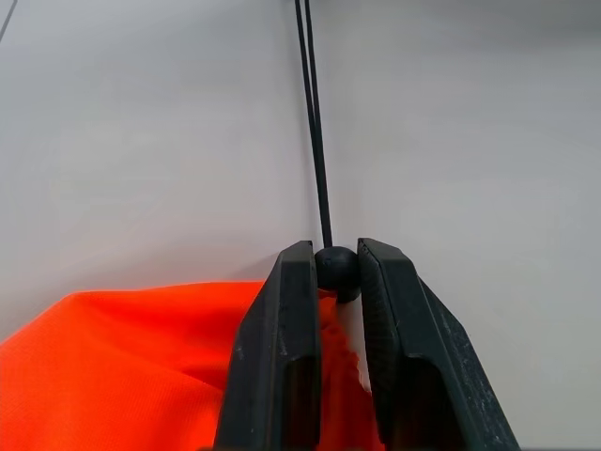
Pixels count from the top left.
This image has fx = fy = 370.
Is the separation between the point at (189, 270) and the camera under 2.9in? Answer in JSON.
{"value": false}
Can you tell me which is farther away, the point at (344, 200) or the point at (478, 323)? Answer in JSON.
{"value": "point at (344, 200)"}
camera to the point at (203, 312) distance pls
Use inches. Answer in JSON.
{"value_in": 3.8}
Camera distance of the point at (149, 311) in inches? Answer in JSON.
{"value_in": 3.8}
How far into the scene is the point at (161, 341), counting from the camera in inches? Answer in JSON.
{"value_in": 3.7}
